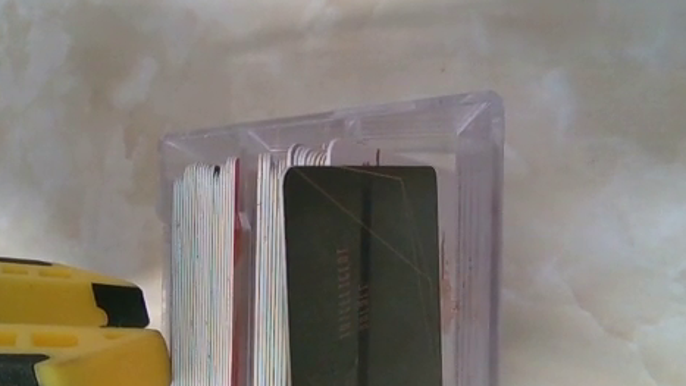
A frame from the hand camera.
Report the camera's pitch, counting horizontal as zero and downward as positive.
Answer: about 67 deg
